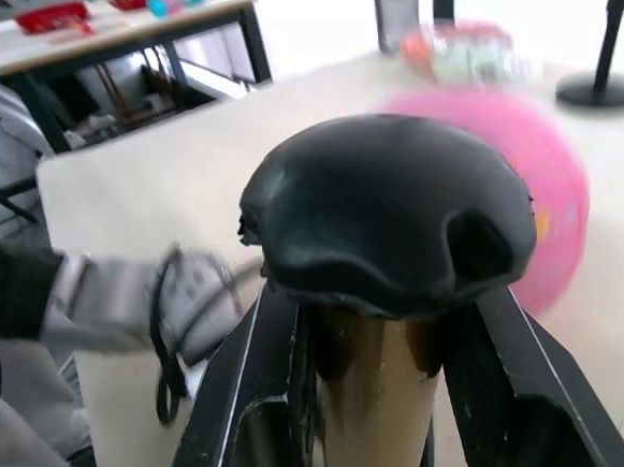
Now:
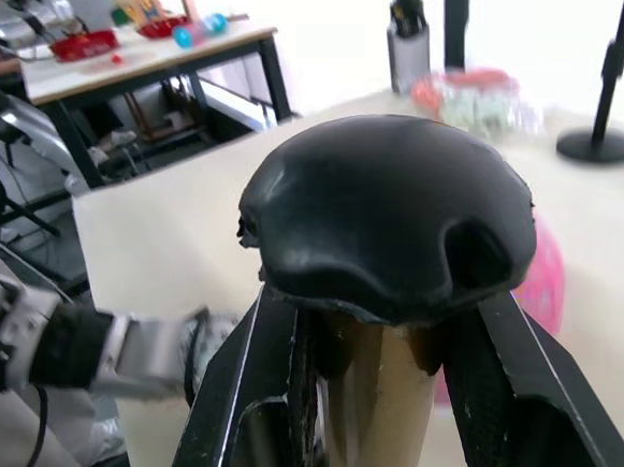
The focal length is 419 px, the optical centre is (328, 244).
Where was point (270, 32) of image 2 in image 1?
[250, 1]
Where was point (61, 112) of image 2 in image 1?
[29, 84]
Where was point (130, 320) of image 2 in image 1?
[86, 260]
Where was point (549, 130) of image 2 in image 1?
[548, 77]
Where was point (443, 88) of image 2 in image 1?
[433, 39]
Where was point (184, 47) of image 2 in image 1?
[159, 16]
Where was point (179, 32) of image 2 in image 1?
[154, 2]
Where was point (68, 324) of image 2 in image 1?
[6, 261]
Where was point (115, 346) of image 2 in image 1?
[67, 289]
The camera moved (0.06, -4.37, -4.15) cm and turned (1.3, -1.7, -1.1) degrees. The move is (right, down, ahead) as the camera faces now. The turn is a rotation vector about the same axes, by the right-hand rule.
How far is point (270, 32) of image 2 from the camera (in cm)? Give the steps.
In image 1: (250, 1)
Lens distortion: small
Corrected for the turn = (250, 1) rotated by (-1.3, 1.7, 1.1) degrees = (268, 13)
Disparity in y = 13 - 32 = -19 px
Pixels from centre = 13 - 244 = -231 px
Depth = (focal length * move down - pixels from centre * move ahead) / disparity = (419 * (-4.37) - (-231) * (-4.15)) / (-19) = (-1831.03 - 958.65) / (-19) = -2789.68 / (-19) = 146.8 cm
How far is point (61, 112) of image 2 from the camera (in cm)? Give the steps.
In image 1: (29, 84)
Lens distortion: small
Corrected for the turn = (29, 84) rotated by (-1.3, 1.7, 1.1) degrees = (53, 92)
Disparity in y = 92 - 112 = -20 px
Pixels from centre = 92 - 244 = -152 px
Depth = (focal length * move down - pixels from centre * move ahead) / disparity = (419 * (-4.37) - (-152) * (-4.15)) / (-20) = (-1831.03 - 630.8) / (-20) = -2461.83 / (-20) = 123.1 cm
